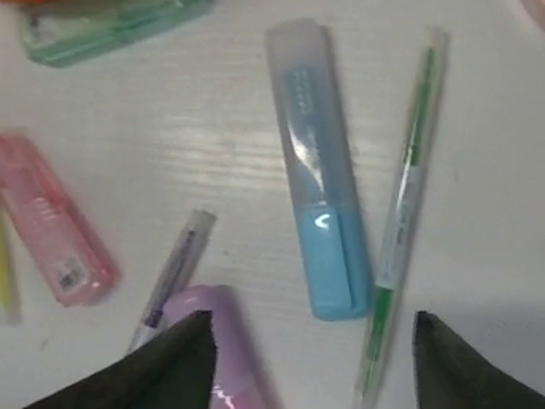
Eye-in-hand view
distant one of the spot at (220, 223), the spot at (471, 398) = spot at (220, 223)
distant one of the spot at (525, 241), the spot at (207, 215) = spot at (207, 215)
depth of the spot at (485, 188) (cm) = 23.4
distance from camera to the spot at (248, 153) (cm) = 26.3
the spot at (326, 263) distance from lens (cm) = 23.7
